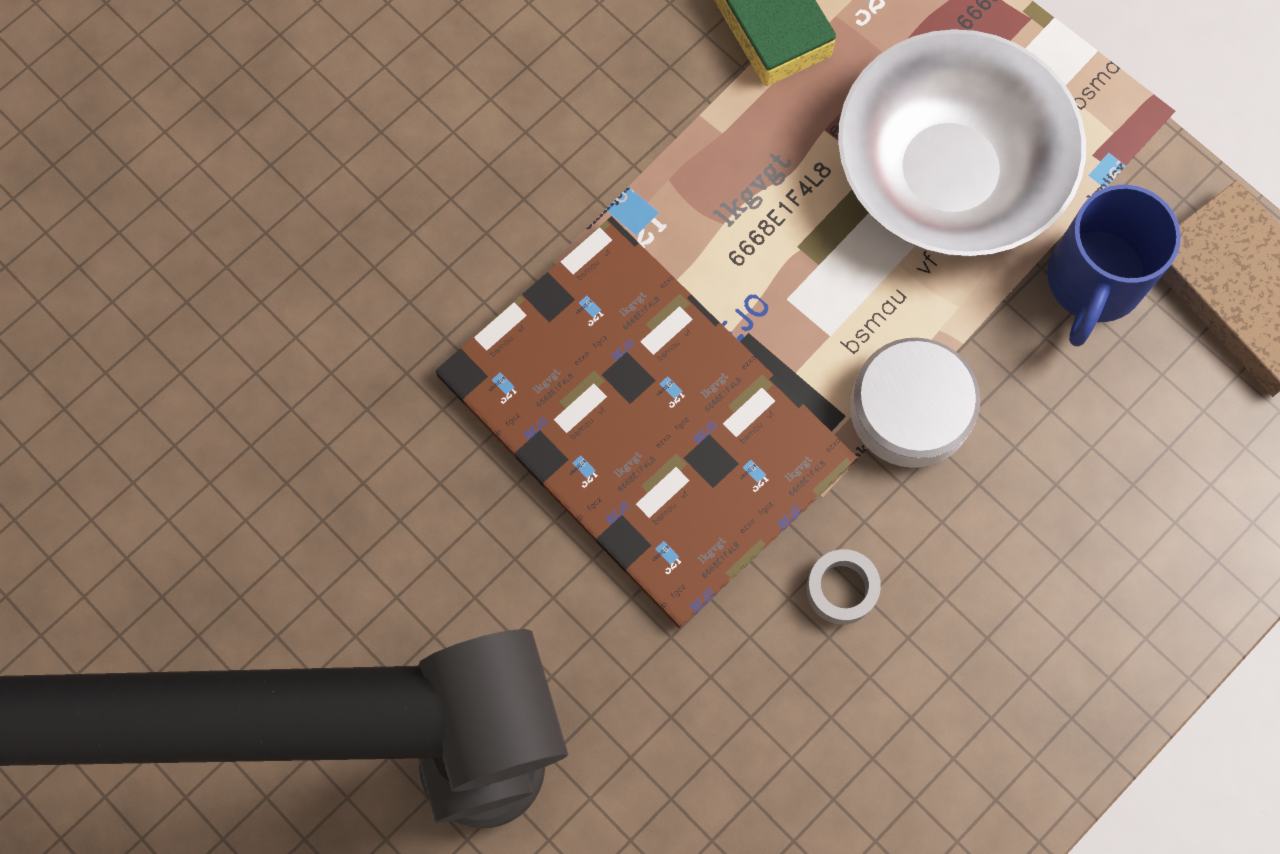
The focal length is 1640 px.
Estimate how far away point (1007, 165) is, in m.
1.185
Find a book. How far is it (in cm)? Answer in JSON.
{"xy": [646, 420], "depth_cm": 112.4}
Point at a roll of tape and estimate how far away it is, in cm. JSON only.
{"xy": [850, 562], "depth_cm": 109.6}
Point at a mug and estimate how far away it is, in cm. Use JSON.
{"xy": [1119, 247], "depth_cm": 117.0}
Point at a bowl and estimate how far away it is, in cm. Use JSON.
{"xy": [962, 142], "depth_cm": 119.1}
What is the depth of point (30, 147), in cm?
120.0
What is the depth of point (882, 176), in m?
1.180
